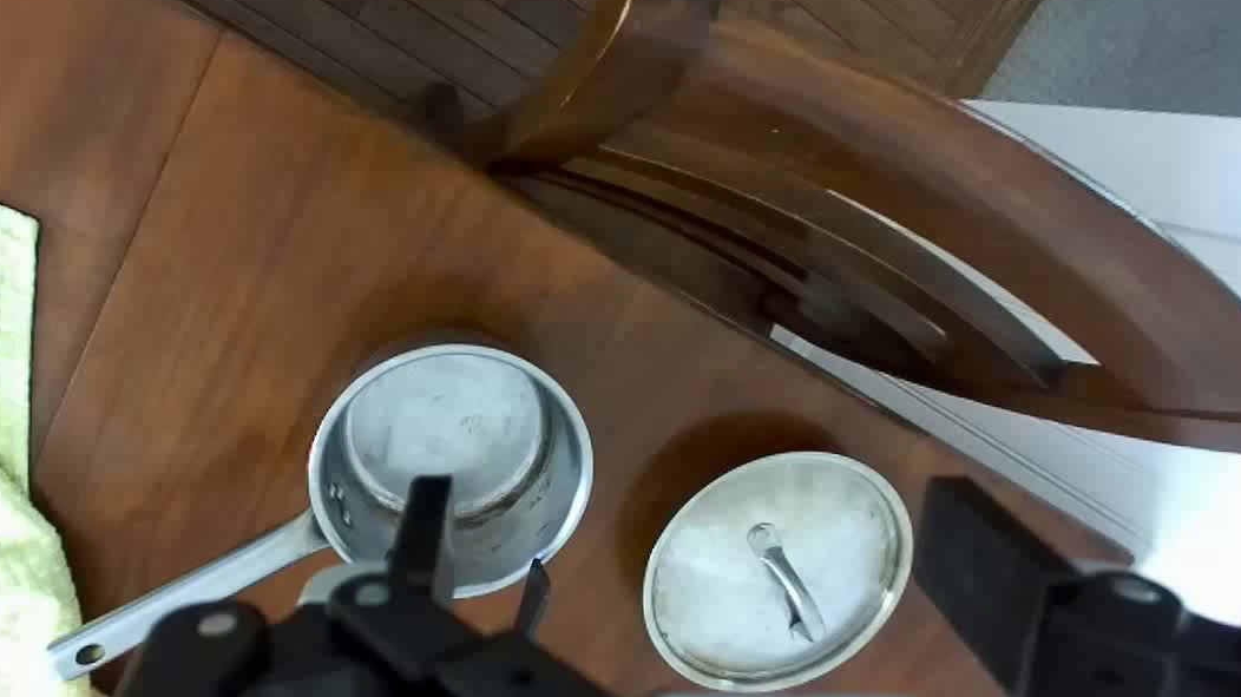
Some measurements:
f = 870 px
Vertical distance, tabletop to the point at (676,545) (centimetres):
2.5
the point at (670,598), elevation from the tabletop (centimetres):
2.8
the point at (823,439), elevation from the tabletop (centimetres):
0.0
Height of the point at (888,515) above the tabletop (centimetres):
3.4
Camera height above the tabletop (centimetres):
50.0
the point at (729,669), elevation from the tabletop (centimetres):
3.1
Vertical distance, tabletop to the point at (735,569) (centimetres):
3.1
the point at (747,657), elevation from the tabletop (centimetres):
3.1
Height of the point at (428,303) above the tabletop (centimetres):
0.0
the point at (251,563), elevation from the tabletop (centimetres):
8.4
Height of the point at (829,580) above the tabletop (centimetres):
2.8
